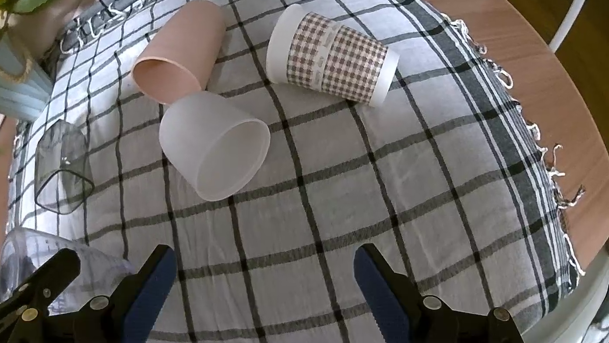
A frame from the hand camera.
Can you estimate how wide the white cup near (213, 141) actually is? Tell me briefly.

Something like 8.2 cm.

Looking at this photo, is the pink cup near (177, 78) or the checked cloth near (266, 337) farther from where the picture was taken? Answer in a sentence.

The farther one is the pink cup.

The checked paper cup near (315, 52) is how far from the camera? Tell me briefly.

Approximately 17.8 cm.

